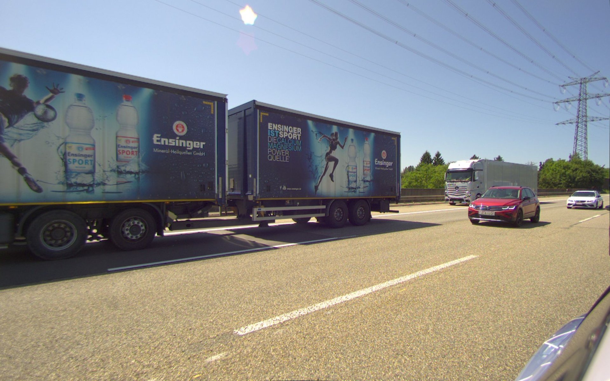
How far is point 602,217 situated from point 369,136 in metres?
13.8

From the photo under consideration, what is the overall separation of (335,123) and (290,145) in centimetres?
231

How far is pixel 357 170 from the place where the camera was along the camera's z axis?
1227 centimetres

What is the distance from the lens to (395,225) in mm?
12440

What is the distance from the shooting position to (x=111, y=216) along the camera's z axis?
7.68 metres

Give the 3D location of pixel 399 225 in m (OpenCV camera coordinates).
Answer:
(3.88, 1.47, 12.36)

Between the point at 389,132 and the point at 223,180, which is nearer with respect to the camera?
the point at 223,180

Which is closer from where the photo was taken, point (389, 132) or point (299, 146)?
point (299, 146)

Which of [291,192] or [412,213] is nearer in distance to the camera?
[291,192]

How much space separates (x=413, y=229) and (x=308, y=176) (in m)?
4.22

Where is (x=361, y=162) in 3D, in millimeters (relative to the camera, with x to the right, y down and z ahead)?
(2395, -944, 12414)

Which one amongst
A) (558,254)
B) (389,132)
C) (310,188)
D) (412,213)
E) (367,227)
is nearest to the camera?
(558,254)

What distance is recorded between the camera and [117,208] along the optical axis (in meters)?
7.70

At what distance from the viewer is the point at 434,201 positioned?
3039 centimetres

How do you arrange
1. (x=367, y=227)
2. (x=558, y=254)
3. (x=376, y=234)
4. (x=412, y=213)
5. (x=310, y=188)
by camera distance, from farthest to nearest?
(x=412, y=213)
(x=367, y=227)
(x=310, y=188)
(x=376, y=234)
(x=558, y=254)

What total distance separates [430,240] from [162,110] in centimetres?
787

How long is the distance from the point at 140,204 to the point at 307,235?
4.69 m

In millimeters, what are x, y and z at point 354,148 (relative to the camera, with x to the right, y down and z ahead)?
(2076, -1439, 12180)

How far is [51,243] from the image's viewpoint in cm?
653

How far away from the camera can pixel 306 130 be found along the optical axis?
34.7ft

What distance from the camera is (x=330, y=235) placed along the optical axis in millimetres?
9764

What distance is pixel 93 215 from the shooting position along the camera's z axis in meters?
7.40

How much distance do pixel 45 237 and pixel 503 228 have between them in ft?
45.4
